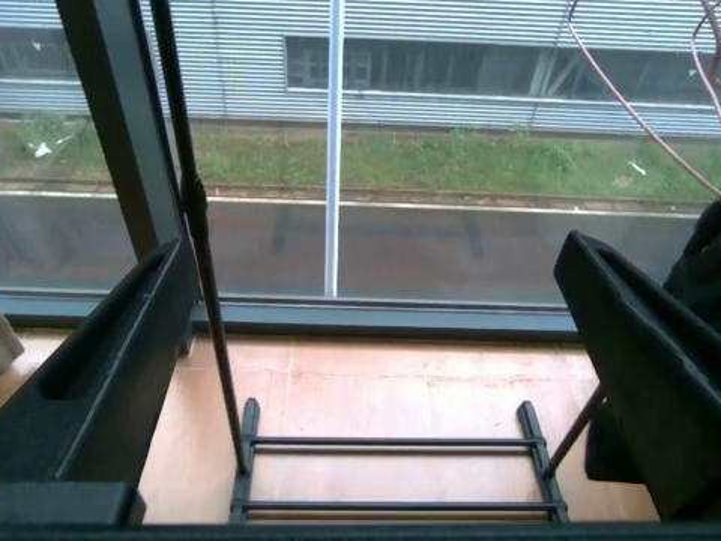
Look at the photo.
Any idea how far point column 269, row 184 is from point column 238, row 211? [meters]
0.14 metres
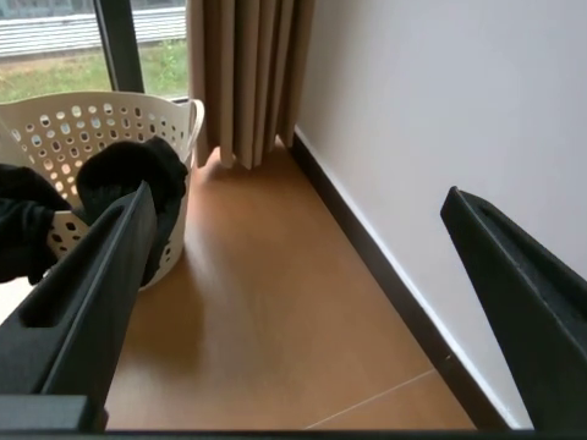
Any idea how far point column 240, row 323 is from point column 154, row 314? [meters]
0.19 metres
